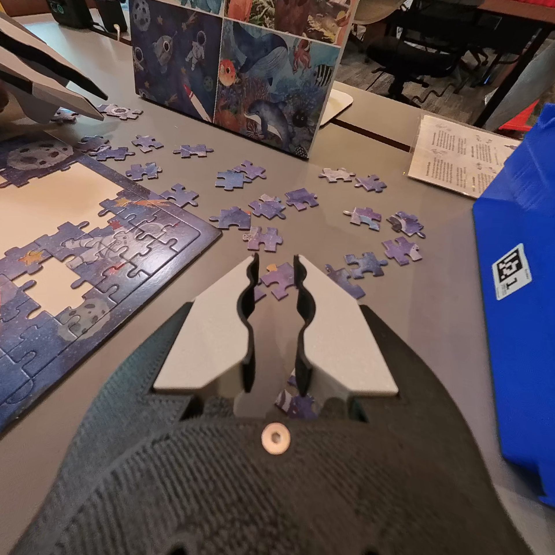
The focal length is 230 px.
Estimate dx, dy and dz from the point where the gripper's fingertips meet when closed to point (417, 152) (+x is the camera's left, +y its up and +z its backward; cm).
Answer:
(-20.7, 16.9, -19.0)

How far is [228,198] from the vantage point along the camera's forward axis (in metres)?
0.260

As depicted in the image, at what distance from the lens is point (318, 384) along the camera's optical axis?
0.233 feet

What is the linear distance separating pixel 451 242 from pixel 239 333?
10.54 inches

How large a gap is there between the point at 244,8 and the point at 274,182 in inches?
7.71

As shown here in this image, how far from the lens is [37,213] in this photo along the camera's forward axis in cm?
22.5

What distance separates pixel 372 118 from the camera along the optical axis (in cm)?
40.2

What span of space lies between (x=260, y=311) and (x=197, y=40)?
1.189 feet

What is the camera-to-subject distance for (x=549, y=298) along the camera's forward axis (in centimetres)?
14.7

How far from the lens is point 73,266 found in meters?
0.196

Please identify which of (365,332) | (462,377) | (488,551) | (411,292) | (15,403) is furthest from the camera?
(411,292)

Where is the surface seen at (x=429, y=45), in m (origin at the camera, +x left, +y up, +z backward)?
(-1.025, 1.562, -1.568)

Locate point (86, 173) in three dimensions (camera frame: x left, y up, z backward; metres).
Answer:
(0.216, 0.118, -0.263)

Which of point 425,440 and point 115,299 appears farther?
point 115,299

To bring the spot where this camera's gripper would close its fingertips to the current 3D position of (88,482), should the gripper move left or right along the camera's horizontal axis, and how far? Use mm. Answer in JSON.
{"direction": "left", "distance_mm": 38}

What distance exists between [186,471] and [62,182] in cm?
33.0

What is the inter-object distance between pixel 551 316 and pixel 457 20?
182.5 centimetres

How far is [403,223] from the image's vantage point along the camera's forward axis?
0.259 meters

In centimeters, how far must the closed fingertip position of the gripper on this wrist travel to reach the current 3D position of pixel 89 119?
37.6

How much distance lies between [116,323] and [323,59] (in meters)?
0.333

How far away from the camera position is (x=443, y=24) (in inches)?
48.15

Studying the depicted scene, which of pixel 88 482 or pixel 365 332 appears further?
pixel 365 332

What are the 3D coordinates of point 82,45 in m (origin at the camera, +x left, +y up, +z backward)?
(0.401, 0.477, -0.479)

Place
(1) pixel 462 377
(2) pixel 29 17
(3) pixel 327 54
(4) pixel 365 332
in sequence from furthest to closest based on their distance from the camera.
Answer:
(2) pixel 29 17, (3) pixel 327 54, (1) pixel 462 377, (4) pixel 365 332

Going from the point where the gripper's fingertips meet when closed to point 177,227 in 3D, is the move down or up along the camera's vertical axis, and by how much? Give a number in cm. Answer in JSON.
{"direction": "up", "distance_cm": 3.5}

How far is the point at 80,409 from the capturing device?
0.468ft
